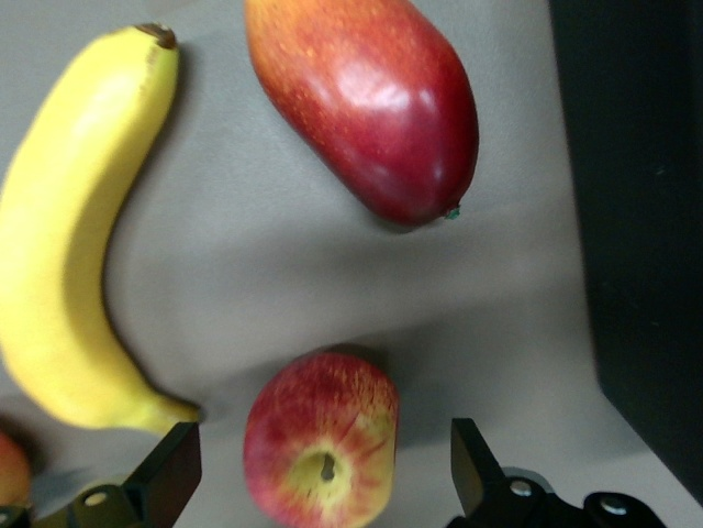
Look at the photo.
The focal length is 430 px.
To have a horizontal scan of the image reach the banana before the apple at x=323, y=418, should it begin at the left or right edge?
Answer: Left.
If the left and right halves of the photo were swapped, would the banana end up in the right half?
Answer: Yes.
If a horizontal line sweeps up the photo from its bottom edge, which would it touch first, the banana or the apple?
Answer: The apple.
